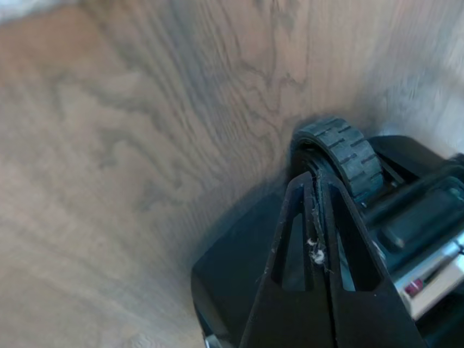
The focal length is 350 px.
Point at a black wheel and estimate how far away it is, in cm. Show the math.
Pixel: (330, 137)
Edges: (301, 128), (382, 180)
Size in the image = √((382 - 301)² + (180 - 128)²) = 96 px
Physical size ≈ 12.3 cm
Depth = focal length · physical size / size in the image = 350 · 12.3 / 96 = 44.8 cm
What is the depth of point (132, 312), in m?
0.594
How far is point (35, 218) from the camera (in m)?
0.341
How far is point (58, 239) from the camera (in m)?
0.378
